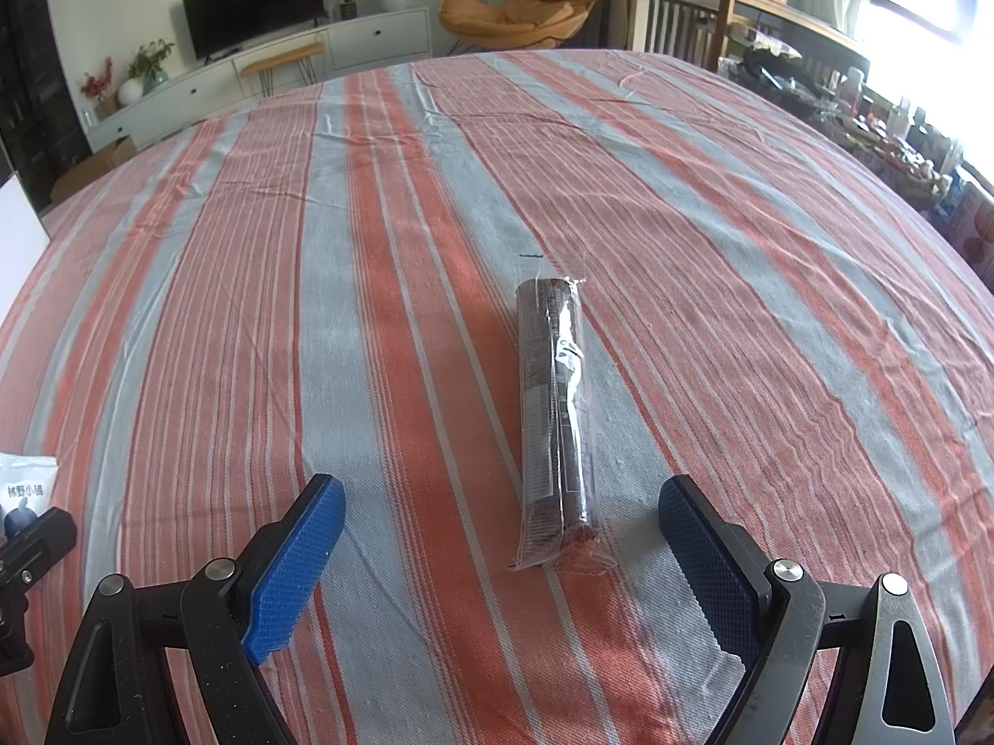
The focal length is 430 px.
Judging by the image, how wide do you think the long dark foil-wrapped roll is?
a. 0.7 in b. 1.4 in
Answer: a.
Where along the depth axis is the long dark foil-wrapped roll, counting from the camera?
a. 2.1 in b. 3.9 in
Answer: b.
